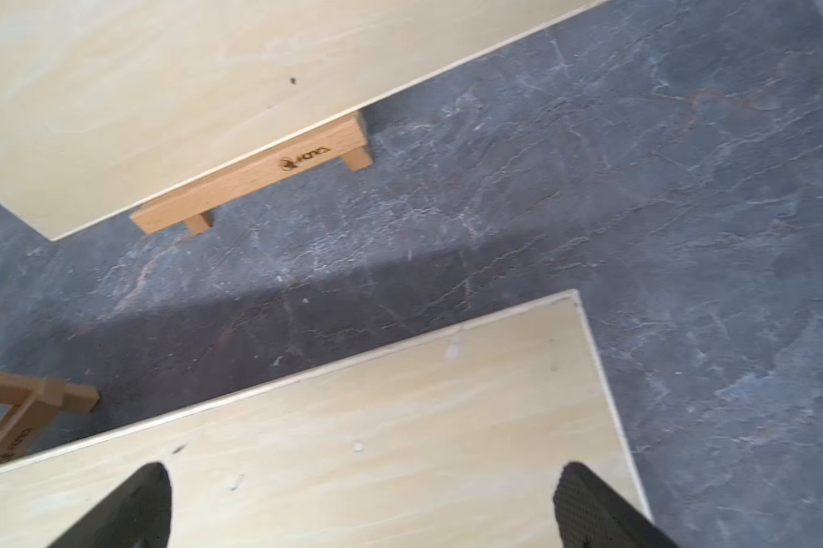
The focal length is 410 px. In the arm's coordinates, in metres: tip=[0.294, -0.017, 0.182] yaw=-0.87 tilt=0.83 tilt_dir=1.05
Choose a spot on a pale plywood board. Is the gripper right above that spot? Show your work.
Pale plywood board: at (86, 52)
Spot straight below the gripper: (467, 439)
Offset right in the picture ≈ -0.199 m
Offset up in the picture ≈ 0.211 m
Picture right, in the arm's axes = (cos(yaw), sin(yaw)) = (cos(-0.87), sin(-0.87)) = (0.645, -0.764)
Picture up, in the arm's axes = (-sin(yaw), cos(yaw)) = (0.764, 0.645)
Move = offset right × picture right + offset up × picture up = -0.199 × (0.645, -0.764) + 0.211 × (0.764, 0.645) = (0.033, 0.288) m
New position = tip + move = (0.294, -0.017) + (0.033, 0.288) = (0.327, 0.271) m
Distance to move = √(0.033² + 0.288²) = 0.290 m
Lined up (within 0.02 m)? 0.290 ≥ 0.02, so no
